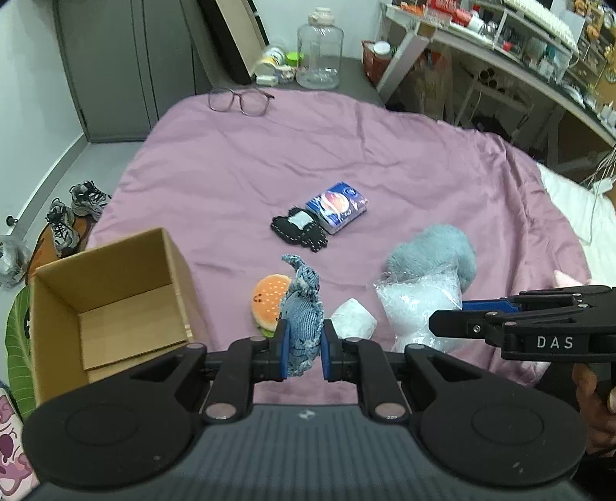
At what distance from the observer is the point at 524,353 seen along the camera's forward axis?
0.343 ft

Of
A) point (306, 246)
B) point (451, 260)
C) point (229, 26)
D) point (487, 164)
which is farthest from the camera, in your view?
point (229, 26)

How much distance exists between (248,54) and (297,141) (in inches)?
17.92

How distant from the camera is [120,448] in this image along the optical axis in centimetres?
3.9

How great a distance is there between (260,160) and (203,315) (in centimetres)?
25.8

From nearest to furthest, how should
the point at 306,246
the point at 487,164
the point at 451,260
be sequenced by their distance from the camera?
the point at 451,260, the point at 306,246, the point at 487,164

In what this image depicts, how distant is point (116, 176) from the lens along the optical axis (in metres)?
1.065

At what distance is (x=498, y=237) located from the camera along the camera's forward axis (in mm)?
394

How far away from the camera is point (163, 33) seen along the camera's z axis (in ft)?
2.593

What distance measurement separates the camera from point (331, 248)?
35.4 cm

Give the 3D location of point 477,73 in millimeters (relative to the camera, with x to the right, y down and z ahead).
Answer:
(579, -610, 726)

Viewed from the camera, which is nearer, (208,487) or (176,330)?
(208,487)

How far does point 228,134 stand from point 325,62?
389mm

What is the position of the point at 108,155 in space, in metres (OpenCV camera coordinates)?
(-0.991, -0.481, 1.137)

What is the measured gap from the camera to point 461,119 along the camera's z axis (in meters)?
0.896

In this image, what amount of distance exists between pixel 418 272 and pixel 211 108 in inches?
19.34

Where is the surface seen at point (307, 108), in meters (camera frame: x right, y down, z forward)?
(0.000, -0.283, 0.532)

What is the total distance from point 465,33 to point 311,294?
0.710 m

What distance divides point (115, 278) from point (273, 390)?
195 mm

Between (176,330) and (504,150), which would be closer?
(176,330)

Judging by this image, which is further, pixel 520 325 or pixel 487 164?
pixel 487 164

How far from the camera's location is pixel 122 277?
0.253 meters

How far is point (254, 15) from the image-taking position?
2.476ft
